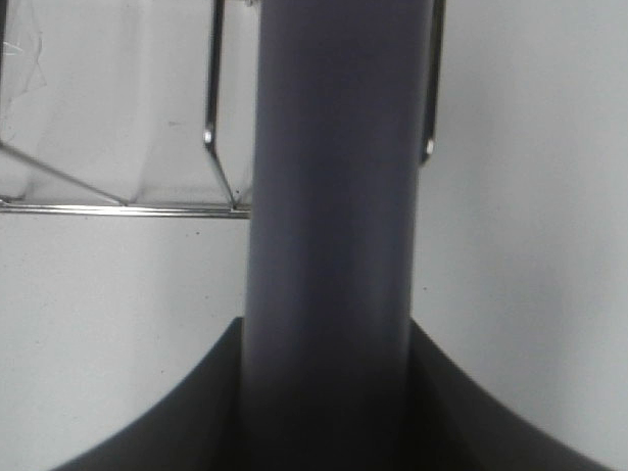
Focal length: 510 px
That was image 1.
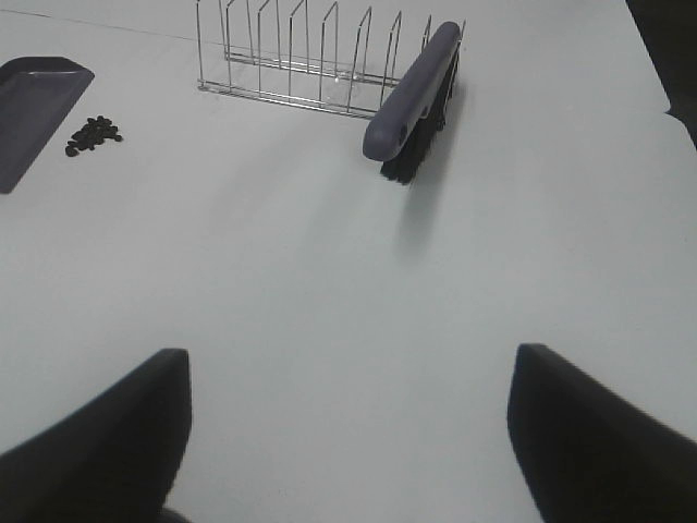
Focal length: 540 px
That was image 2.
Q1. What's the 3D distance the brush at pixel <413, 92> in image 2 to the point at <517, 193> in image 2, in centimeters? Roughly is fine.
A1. 19 cm.

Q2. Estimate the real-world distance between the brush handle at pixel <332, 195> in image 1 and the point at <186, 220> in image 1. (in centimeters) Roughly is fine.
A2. 12 cm.

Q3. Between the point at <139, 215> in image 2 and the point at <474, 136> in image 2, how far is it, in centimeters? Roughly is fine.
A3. 38 cm.

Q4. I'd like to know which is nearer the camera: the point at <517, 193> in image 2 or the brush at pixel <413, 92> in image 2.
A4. The brush at pixel <413, 92> in image 2.

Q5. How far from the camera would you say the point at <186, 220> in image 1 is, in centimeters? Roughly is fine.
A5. 20 cm.

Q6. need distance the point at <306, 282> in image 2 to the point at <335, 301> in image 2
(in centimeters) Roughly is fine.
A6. 3 cm.

